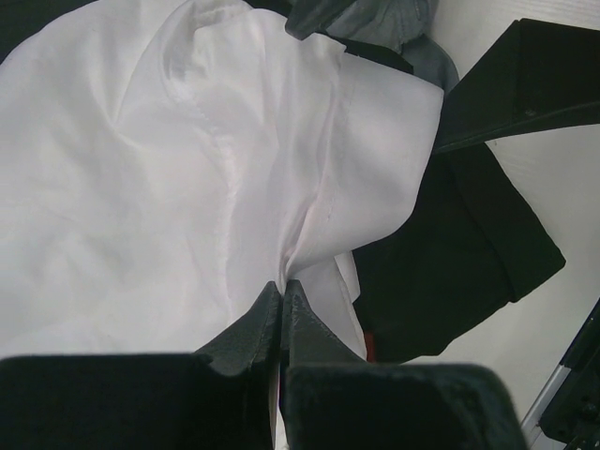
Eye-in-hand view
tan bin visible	N
